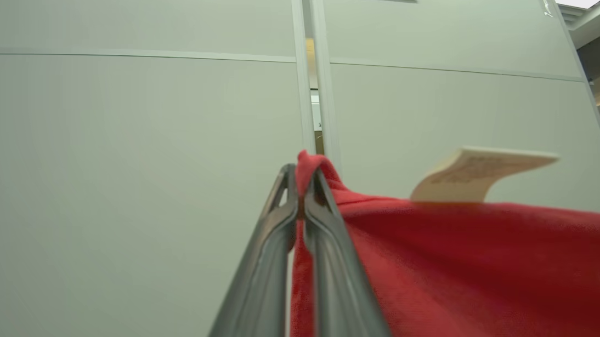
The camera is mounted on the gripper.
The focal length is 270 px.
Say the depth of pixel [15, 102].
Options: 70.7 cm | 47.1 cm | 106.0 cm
47.1 cm
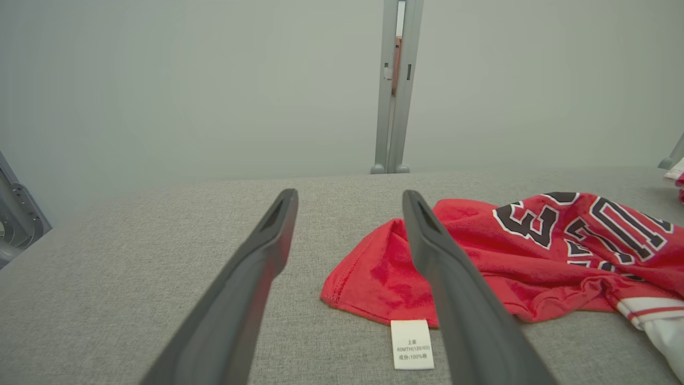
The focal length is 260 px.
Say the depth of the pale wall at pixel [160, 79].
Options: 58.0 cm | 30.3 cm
58.0 cm
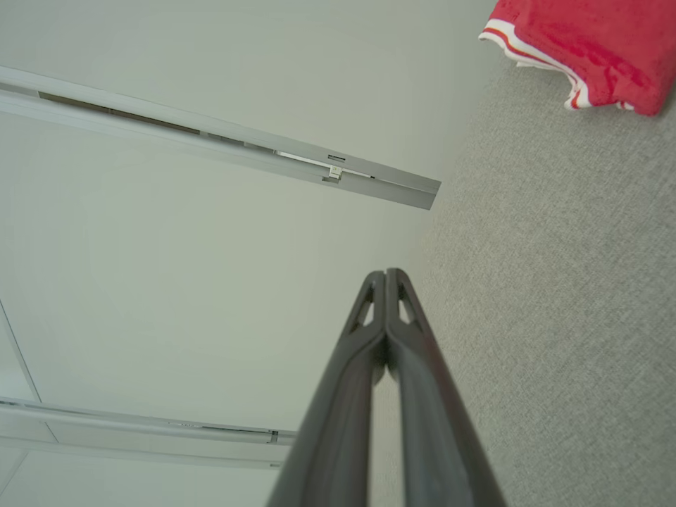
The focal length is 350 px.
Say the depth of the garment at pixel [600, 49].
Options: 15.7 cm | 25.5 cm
15.7 cm
